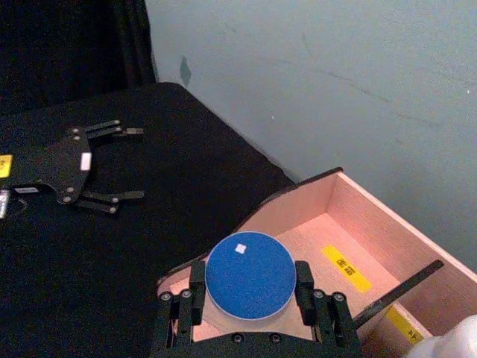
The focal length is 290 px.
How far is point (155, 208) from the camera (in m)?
0.43
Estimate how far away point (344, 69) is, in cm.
32.5
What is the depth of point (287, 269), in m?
0.15
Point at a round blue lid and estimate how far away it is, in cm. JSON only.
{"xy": [250, 276], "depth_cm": 15.1}
